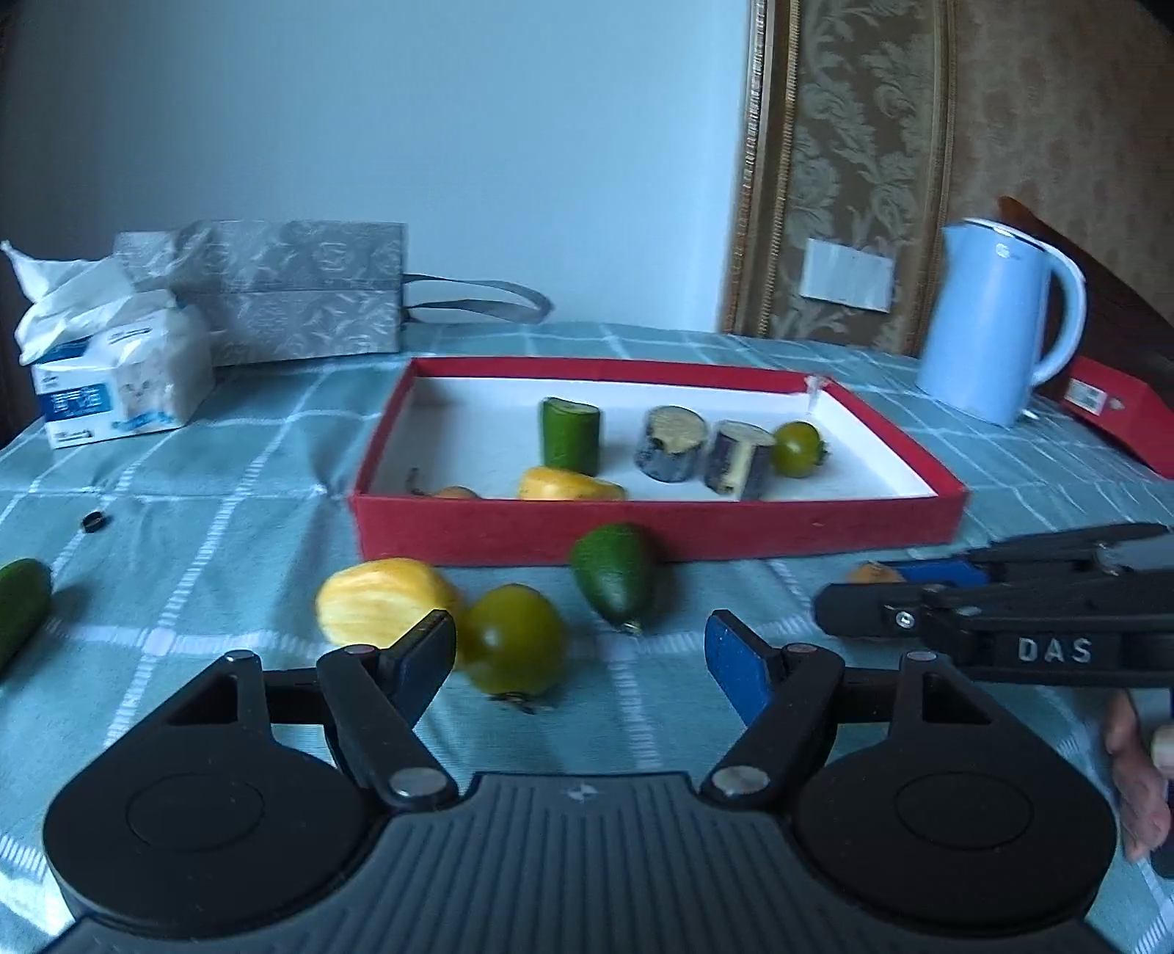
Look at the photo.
> If pixel rows were numbered from the bottom of the photo upward, which of the light blue kettle or the yellow fruit @ (x=376, y=601) would sit on a lower-numbered row?
the yellow fruit
> If the only one of the light blue kettle and the green tomato @ (x=511, y=634) left unmoved is the one nearest the lens, is the light blue kettle left unmoved?
no
> If the light blue kettle slid into the yellow fruit @ (x=376, y=601), which way would the yellow fruit @ (x=376, y=601) get knocked from the camera's view, right or left?
left
> Would the green tomato @ (x=511, y=634) take up less of the picture if it were relocated to the light blue kettle's position?
yes
> If something struck the grey gift bag @ (x=279, y=289) on its right as seen in the photo, would the grey gift bag @ (x=279, y=289) move toward the edge or the middle of the frame?
the edge
> Relative to the yellow fruit @ (x=376, y=601), is steering to the right a move toward or away from it?
away from
